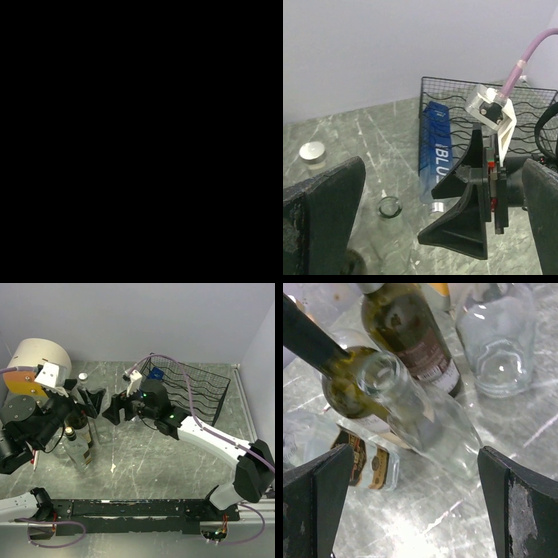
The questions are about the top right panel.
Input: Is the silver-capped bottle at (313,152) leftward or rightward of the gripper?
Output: left
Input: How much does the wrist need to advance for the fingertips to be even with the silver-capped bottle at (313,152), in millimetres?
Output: 130
